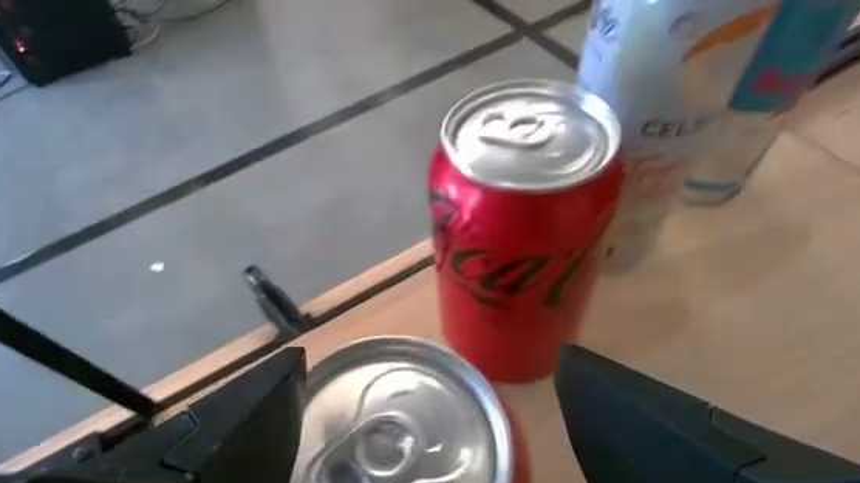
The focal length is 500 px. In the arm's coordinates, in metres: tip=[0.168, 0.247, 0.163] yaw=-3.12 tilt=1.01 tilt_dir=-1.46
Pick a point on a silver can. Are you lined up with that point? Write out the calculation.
Silver can: pixel (402, 477)
Where the gripper would land if lowered vertically: (436, 371)
Gap right in the picture ≈ -0.008 m
Gap up in the picture ≈ -0.021 m
Picture right, in the arm's axes = (cos(yaw), sin(yaw)) = (cos(-3.12), sin(-3.12)) = (-1.000, -0.022)
Picture up, in the arm's axes = (-sin(yaw), cos(yaw)) = (0.022, -1.000)
Move = gap right * picture right + gap up * picture up = -0.008 * (-1.000, -0.022) + (-0.021) * (0.022, -1.000) = (0.008, 0.021) m
Target = tip + move = (0.168, 0.247) + (0.008, 0.021) = (0.176, 0.268) m
Distance to move = sqrt(0.008^2 + 0.021^2) = 0.022 m
Lined up (within 0.02 m)? 0.022 >= 0.02, so no
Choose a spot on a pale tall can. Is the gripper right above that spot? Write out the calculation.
Pale tall can: pixel (670, 47)
Where the gripper would land if lowered vertically: (436, 371)
Gap right in the picture ≈ 0.082 m
Gap up in the picture ≈ 0.107 m
Picture right, in the arm's axes = (cos(yaw), sin(yaw)) = (cos(-3.12), sin(-3.12)) = (-1.000, -0.022)
Picture up, in the arm's axes = (-sin(yaw), cos(yaw)) = (0.022, -1.000)
Move = gap right * picture right + gap up * picture up = 0.082 * (-1.000, -0.022) + 0.107 * (0.022, -1.000) = (-0.080, -0.109) m
Target = tip + move = (0.168, 0.247) + (-0.080, -0.109) = (0.088, 0.138) m
Distance to move = sqrt((-0.080)^2 + (-0.109)^2) = 0.135 m
Lined up (within 0.02 m)? 0.135 >= 0.02, so no
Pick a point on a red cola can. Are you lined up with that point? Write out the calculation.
Red cola can: pixel (526, 177)
Where the gripper would land if lowered vertically: (436, 371)
Gap right in the picture ≈ 0.029 m
Gap up in the picture ≈ 0.063 m
Picture right, in the arm's axes = (cos(yaw), sin(yaw)) = (cos(-3.12), sin(-3.12)) = (-1.000, -0.022)
Picture up, in the arm's axes = (-sin(yaw), cos(yaw)) = (0.022, -1.000)
Move = gap right * picture right + gap up * picture up = 0.029 * (-1.000, -0.022) + 0.063 * (0.022, -1.000) = (-0.028, -0.064) m
Target = tip + move = (0.168, 0.247) + (-0.028, -0.064) = (0.140, 0.183) m
Distance to move = sqrt((-0.028)^2 + (-0.064)^2) = 0.070 m
Lined up (within 0.02 m)? 0.070 >= 0.02, so no
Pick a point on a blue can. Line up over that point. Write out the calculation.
Blue can: pixel (780, 87)
Where the gripper would land if lowered vertically: (436, 371)
Gap right in the picture ≈ 0.157 m
Gap up in the picture ≈ 0.151 m
Picture right, in the arm's axes = (cos(yaw), sin(yaw)) = (cos(-3.12), sin(-3.12)) = (-1.000, -0.022)
Picture up, in the arm's axes = (-sin(yaw), cos(yaw)) = (0.022, -1.000)
Move = gap right * picture right + gap up * picture up = 0.157 * (-1.000, -0.022) + 0.151 * (0.022, -1.000) = (-0.154, -0.154) m
Target = tip + move = (0.168, 0.247) + (-0.154, -0.154) = (0.014, 0.093) m
Distance to move = sqrt((-0.154)^2 + (-0.154)^2) = 0.218 m
Lined up already (within 0.02 m)? 0.218 >= 0.02, so no
